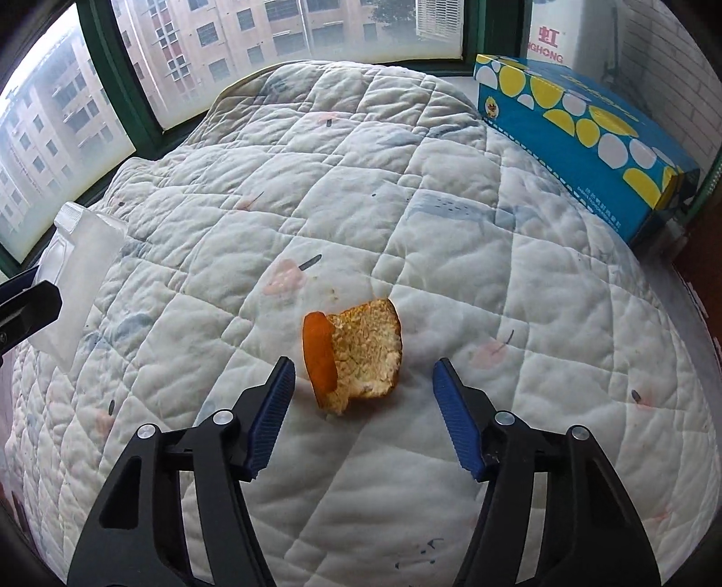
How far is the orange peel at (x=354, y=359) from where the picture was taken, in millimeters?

The orange peel at (x=354, y=359) has a depth from the camera of 108 mm.

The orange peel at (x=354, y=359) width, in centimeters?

To grasp the orange peel at (x=354, y=359), the gripper must open about 4.0 cm.

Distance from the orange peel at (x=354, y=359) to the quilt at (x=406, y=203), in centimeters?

Taking depth into account, the quilt at (x=406, y=203) and the orange peel at (x=354, y=359) are 11.4 cm apart.

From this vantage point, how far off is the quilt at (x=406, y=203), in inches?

The estimated depth of the quilt at (x=406, y=203) from the camera is 6.9 in.

